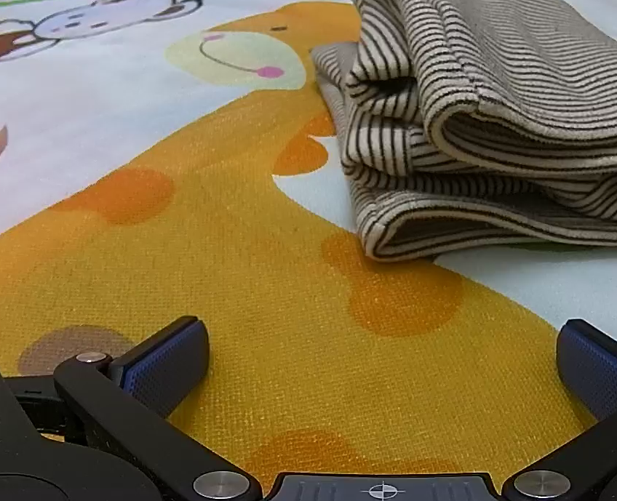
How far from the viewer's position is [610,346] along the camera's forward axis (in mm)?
109

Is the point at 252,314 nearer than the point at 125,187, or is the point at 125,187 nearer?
the point at 252,314

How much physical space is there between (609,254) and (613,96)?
0.060 meters

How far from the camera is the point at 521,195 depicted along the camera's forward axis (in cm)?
18.1

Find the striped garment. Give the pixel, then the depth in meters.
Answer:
[525, 108], 0.156 meters

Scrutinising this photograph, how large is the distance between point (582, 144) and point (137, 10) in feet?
1.662

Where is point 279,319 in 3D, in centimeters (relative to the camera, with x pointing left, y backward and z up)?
(0.9, -16.3, -2.1)

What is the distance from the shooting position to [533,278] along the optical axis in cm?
17.3

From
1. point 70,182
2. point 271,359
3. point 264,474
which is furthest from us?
point 70,182

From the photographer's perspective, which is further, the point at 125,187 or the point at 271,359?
the point at 125,187

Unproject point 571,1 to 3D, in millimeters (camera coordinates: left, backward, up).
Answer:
(-323, -569, 308)

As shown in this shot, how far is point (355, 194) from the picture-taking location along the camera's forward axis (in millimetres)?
206

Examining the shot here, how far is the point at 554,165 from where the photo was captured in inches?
6.36

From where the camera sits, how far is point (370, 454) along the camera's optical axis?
12.4 cm

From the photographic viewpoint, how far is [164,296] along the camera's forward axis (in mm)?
169

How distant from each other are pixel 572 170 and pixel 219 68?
25.4 cm

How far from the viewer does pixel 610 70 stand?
0.186 meters

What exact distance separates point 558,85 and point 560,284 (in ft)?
0.241
